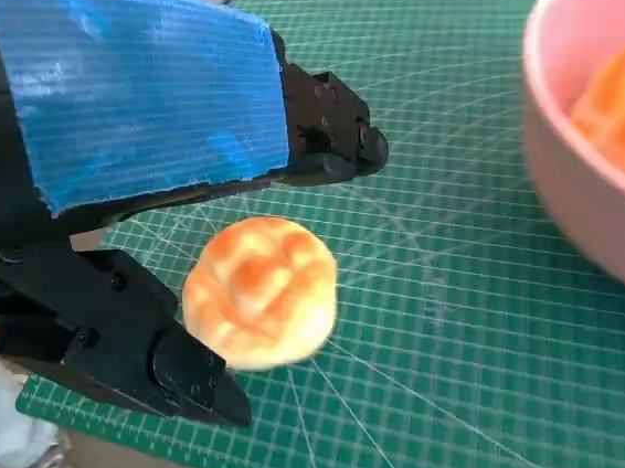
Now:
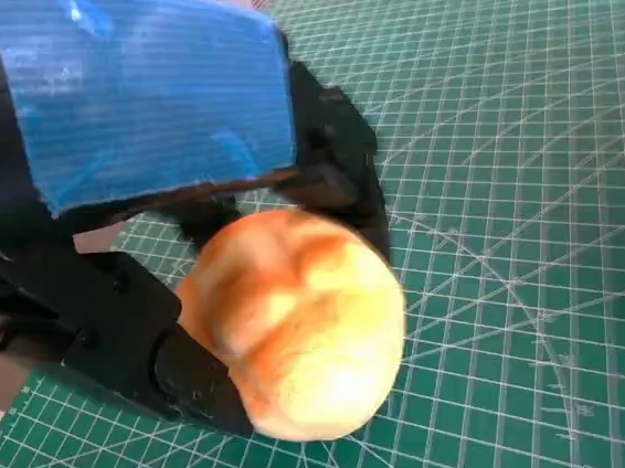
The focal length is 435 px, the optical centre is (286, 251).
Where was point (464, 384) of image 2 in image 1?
[379, 297]
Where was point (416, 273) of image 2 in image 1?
[352, 227]
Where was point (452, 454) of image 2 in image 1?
[370, 337]
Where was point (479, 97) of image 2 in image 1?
[402, 99]
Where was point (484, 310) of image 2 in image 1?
[394, 252]
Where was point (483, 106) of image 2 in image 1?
[406, 107]
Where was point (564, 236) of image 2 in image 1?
[447, 205]
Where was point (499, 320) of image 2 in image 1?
[403, 258]
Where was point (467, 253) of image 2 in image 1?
[386, 215]
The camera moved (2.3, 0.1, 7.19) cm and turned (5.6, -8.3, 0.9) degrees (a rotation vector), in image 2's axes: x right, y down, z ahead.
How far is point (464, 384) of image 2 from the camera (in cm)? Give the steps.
Same point in image 1: (379, 297)
Lens distortion: small
With the camera's turn undone = (379, 297) rotated by (-5.6, 8.3, -0.9) degrees = (451, 342)
Parallax in y = 342 - 384 = -42 px
Pixels from centre = 342 - 251 = 91 px
Depth = (focal length × move down - pixels from centre × move ahead) / parallax = (435 × 0.1 - 91 × 7.19) / (-42) = (43.5 - 654.29) / (-42) = -610.79 / (-42) = 14.5 cm
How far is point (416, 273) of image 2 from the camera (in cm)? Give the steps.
Same point in image 1: (352, 227)
Lens distortion: small
With the camera's turn undone = (352, 227) rotated by (-5.6, 8.3, -0.9) degrees = (418, 268)
Parallax in y = 268 - 273 = -5 px, too small to triangulate
Estimated depth ≈ 16.8 cm
